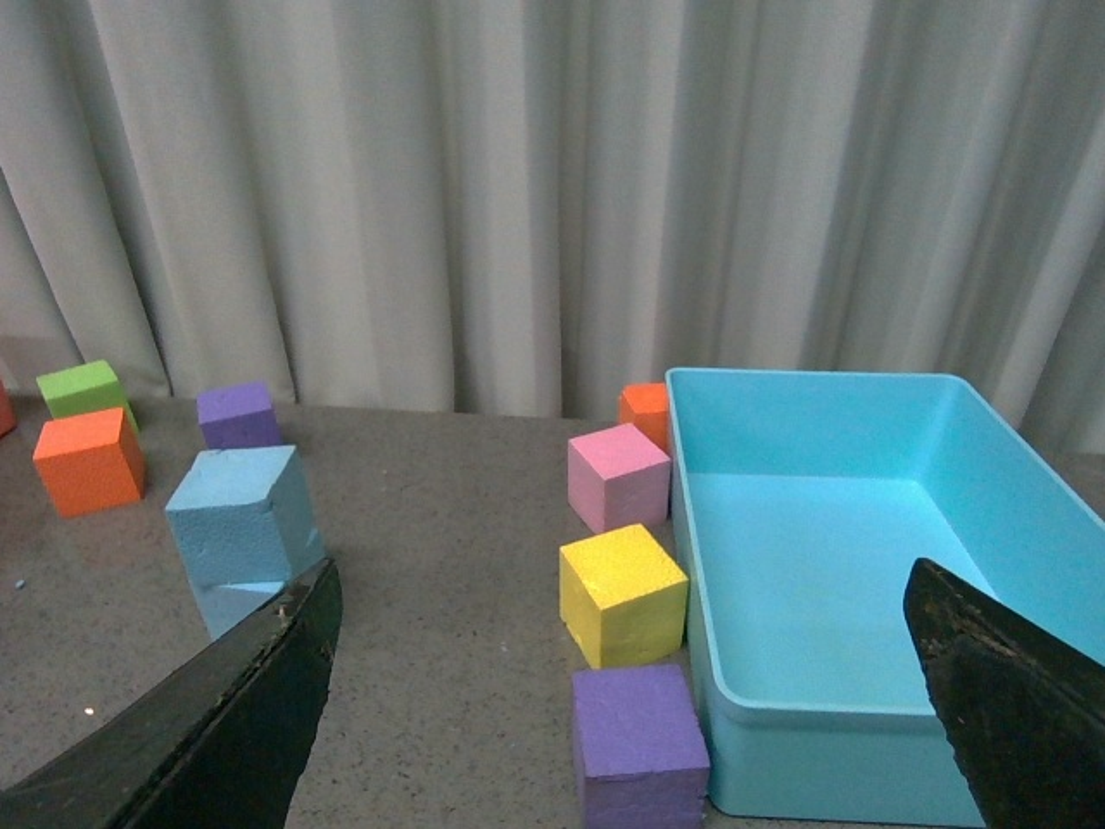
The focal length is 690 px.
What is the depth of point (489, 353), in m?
0.704
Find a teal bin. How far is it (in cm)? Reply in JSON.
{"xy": [819, 482], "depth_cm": 60.4}
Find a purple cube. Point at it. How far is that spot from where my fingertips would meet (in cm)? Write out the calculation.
Where the fingertips would meet: pixel (607, 577), depth ≈ 10.0 cm
Purple cube: pixel (643, 760), depth ≈ 31.0 cm
Ahead = object depth − fingertip depth = 31.0 − 10.0 = 21.0 cm
Right of the fingertips ≈ 3.3 cm
Down from the fingertips ≈ 13.0 cm
Distance = √(ahead² + right² + down²) = √(21.0² + 3.3² + 13.0²) = 24.9 cm
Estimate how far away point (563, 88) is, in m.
0.584
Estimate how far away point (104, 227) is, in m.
0.644
